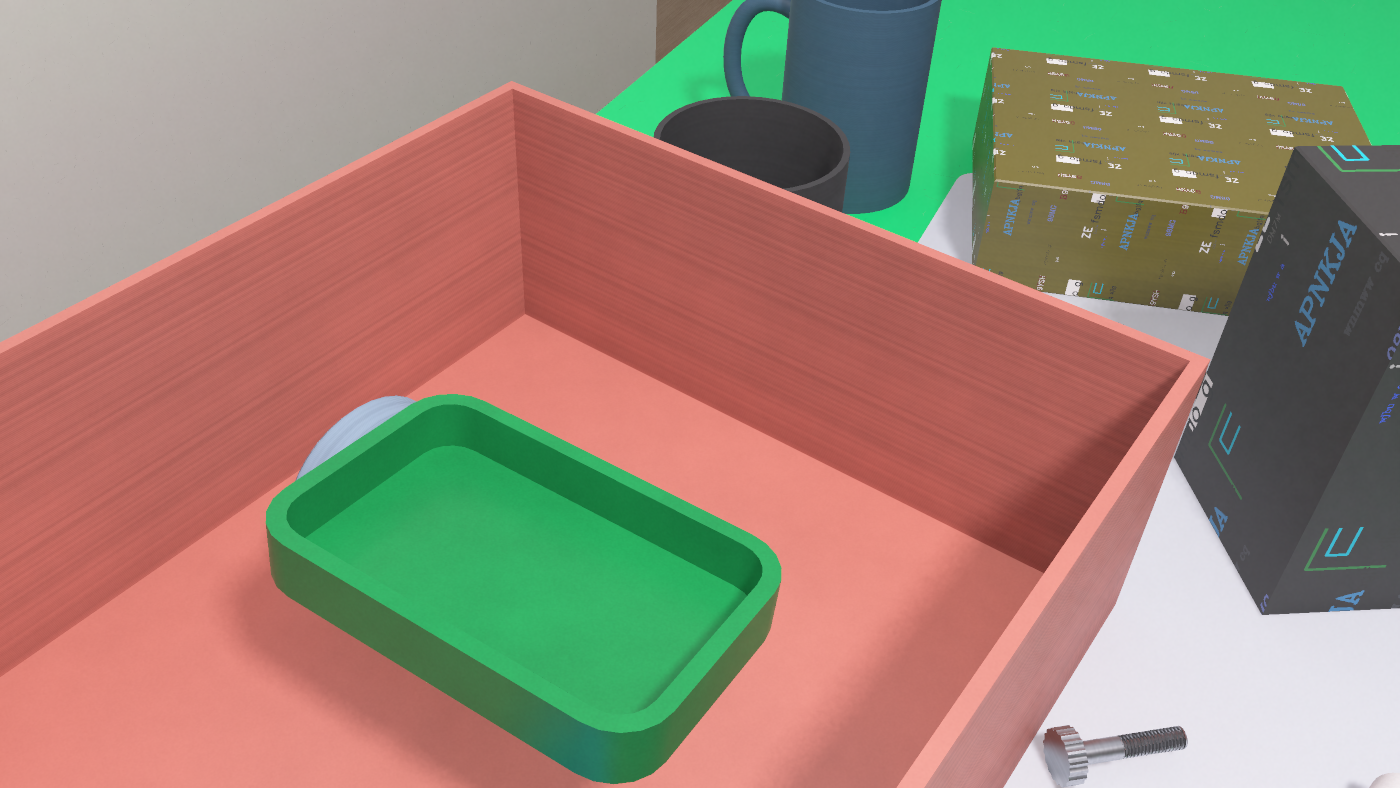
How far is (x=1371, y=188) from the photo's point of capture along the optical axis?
1.410 feet

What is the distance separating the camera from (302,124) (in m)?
0.860

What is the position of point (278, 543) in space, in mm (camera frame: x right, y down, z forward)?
(-115, 41, 346)

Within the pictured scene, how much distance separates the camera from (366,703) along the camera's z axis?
432 mm

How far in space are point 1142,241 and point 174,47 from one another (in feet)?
1.804

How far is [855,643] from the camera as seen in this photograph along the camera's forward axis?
0.461 meters

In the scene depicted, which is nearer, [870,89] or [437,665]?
[437,665]

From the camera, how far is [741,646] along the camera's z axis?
0.345 meters

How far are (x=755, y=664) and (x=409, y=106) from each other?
0.650 metres

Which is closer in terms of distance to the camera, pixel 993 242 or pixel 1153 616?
pixel 1153 616

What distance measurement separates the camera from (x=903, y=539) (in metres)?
0.502

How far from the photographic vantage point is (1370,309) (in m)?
0.412

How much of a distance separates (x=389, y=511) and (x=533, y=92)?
8.51 inches

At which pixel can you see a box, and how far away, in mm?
(1136, 174), 616 mm

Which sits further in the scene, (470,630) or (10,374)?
(10,374)

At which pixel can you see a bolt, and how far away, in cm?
(1080, 754), 41.1 cm

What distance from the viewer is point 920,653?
0.458 metres

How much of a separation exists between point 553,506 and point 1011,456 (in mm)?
178

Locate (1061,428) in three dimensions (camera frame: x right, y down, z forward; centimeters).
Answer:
(12.8, 1.2, 45.0)
